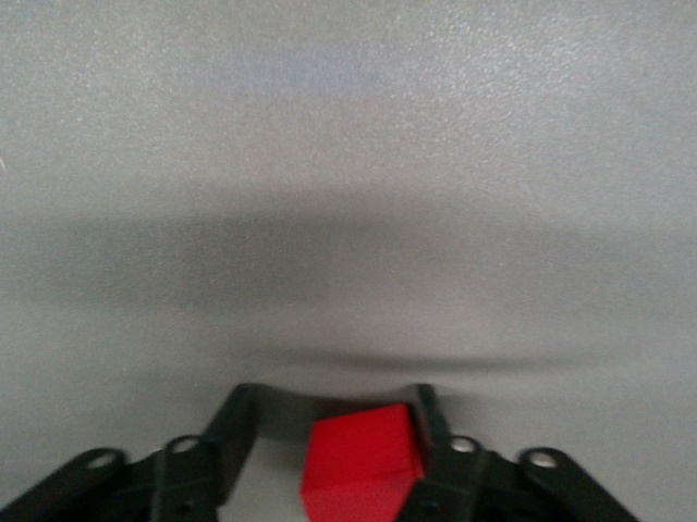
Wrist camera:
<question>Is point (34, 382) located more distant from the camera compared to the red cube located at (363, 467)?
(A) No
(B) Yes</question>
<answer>B</answer>
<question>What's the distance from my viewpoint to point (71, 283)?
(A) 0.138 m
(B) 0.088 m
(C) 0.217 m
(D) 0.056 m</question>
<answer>A</answer>
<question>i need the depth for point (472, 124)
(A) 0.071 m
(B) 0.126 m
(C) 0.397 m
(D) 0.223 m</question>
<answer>B</answer>
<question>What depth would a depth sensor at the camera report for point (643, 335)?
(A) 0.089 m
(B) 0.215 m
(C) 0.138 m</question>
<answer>C</answer>
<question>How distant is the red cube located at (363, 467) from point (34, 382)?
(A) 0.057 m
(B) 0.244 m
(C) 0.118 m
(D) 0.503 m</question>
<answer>C</answer>
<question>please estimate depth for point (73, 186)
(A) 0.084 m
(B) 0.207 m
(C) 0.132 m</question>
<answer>C</answer>
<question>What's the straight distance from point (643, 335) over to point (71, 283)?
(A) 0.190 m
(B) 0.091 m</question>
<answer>A</answer>
